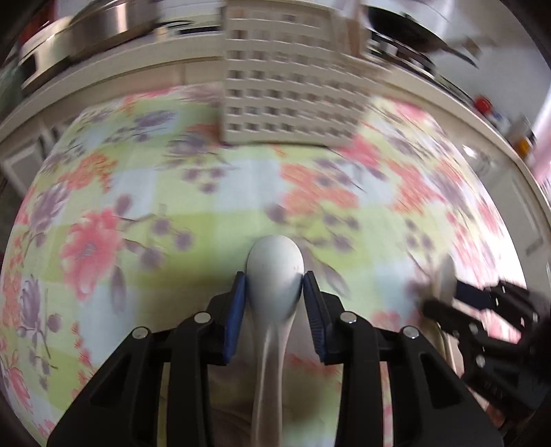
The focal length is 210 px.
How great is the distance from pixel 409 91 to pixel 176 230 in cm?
47.9

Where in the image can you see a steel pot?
(103, 31)

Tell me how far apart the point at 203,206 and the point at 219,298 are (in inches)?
3.31

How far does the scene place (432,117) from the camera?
374mm

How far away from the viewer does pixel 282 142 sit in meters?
0.214

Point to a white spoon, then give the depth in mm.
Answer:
[275,261], 123 mm

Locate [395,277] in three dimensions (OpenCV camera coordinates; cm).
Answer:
(9.6, 4.1, 14.6)

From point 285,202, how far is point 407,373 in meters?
0.145

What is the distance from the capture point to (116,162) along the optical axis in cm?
17.5

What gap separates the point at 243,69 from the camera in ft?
0.437

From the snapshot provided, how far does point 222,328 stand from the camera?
0.248 ft

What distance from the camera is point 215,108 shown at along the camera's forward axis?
0.793 feet

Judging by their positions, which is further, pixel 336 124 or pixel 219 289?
pixel 336 124

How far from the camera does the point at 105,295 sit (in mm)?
109

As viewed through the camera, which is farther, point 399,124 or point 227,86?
point 399,124

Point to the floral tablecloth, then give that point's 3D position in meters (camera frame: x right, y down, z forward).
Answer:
[206,179], at (-0.059, -0.041, 0.174)

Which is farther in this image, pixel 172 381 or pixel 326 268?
pixel 326 268

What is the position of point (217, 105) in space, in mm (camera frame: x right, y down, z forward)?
(-77, -164, 247)

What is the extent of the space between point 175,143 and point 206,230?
0.386ft

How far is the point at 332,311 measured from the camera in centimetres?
8.5
